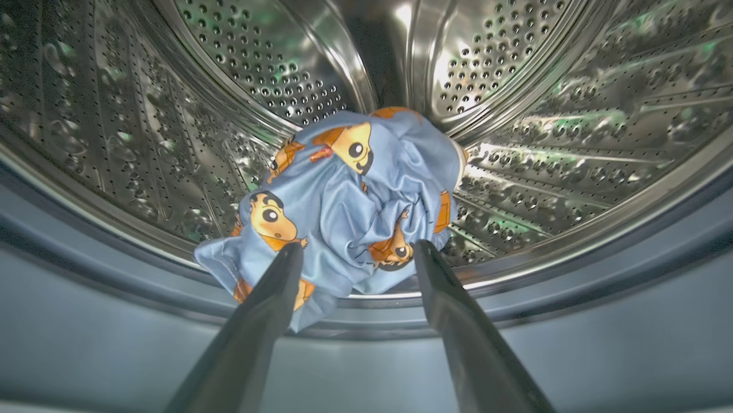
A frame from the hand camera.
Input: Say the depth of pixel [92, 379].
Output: 11.0 centimeters.
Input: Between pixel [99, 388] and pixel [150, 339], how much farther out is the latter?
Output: 2.6 centimeters.
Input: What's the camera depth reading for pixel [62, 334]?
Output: 11.0 centimeters.
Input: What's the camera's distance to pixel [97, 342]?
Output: 11.9 centimeters.
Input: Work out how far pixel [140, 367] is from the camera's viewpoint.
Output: 12.6 centimeters.
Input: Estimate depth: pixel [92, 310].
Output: 12.4 centimeters.
